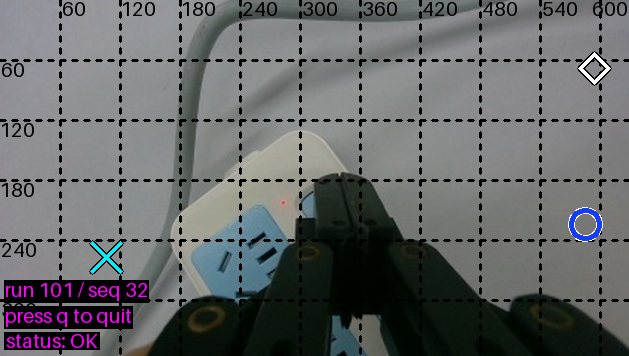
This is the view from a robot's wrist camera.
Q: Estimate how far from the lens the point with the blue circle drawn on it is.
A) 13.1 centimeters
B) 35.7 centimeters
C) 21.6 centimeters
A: A)
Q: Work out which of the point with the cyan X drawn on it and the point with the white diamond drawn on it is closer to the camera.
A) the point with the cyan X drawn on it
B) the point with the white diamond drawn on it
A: B)
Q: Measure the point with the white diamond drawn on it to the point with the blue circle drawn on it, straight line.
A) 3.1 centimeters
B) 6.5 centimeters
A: B)
